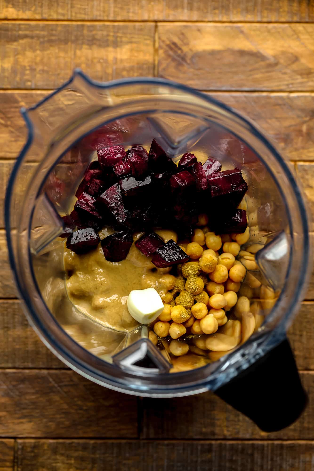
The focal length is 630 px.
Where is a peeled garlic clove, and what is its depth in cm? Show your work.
Pixel: (145, 305)
Edges: (129, 294), (158, 314)
Size in pixels = √((158 − 129)² + (314 − 294)²) = 35 px
Physical size ≈ 2.2 cm
Depth = focal length × physical size ÷ size in pixels = 630 × 2.2 ÷ 35 = 39.6 cm
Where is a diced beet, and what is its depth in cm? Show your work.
Pixel: (227, 190)
Edges: (218, 212), (233, 168)
Size in pixels = √((233 − 218)² + (212 − 168)²) = 46 px
Physical size ≈ 2.9 cm
Depth = focal length × physical size ÷ size in pixels = 630 × 2.9 ÷ 46 = 39.7 cm
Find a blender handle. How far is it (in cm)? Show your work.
Pixel: (268, 390)
Edges: (244, 414), (294, 360)
Size in pixels = √((294 − 244)² + (414 − 360)²) = 74 px
Physical size ≈ 4.3 cm
Depth = focal length × physical size ÷ size in pixels = 630 × 4.3 ÷ 74 = 36.6 cm
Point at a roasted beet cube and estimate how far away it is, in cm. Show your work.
Pixel: (114, 203)
Edges: (106, 189), (124, 224)
Size in pixels = √((124 − 106)² + (224 − 189)²) = 39 px
Physical size ≈ 2.4 cm
Depth = focal length × physical size ÷ size in pixels = 630 × 2.4 ÷ 39 = 38.8 cm
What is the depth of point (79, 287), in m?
0.413
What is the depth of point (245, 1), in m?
0.468
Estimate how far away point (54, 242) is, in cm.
41.8
